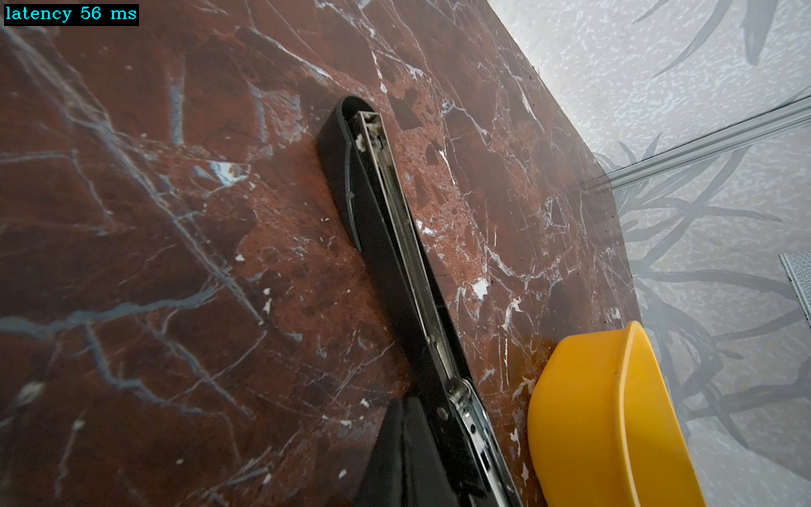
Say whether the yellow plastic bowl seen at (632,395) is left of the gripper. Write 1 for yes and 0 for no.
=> 0
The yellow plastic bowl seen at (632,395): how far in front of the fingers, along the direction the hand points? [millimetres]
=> 128
